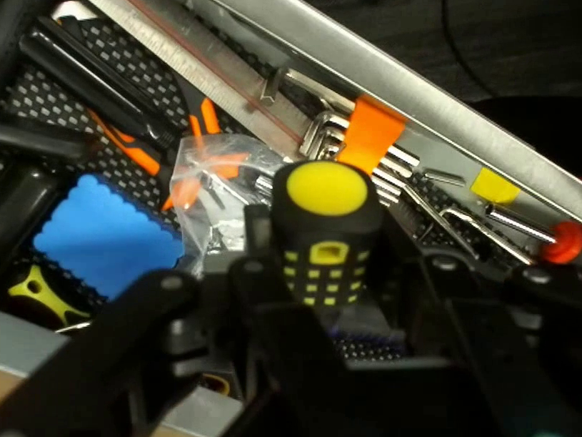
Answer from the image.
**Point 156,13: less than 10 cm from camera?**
no

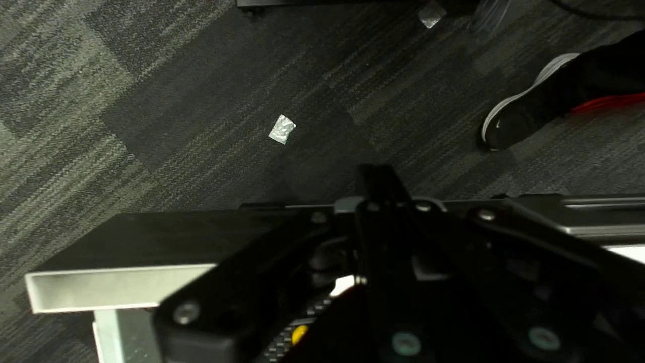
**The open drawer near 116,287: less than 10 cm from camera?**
no

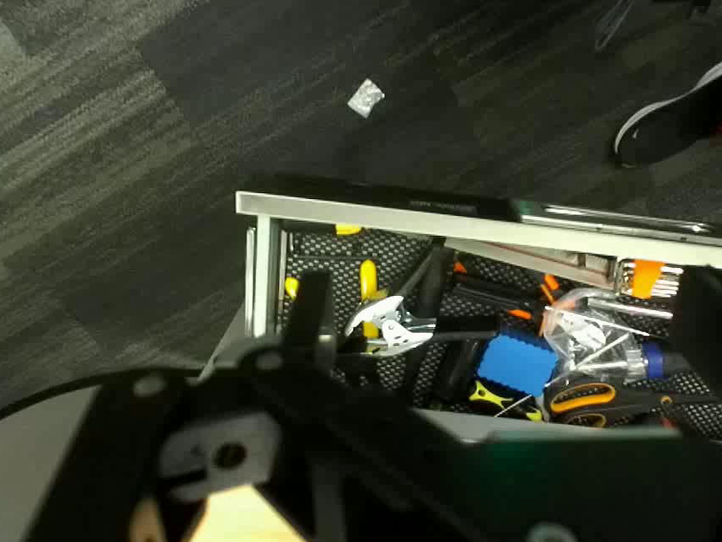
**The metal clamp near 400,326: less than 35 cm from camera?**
no

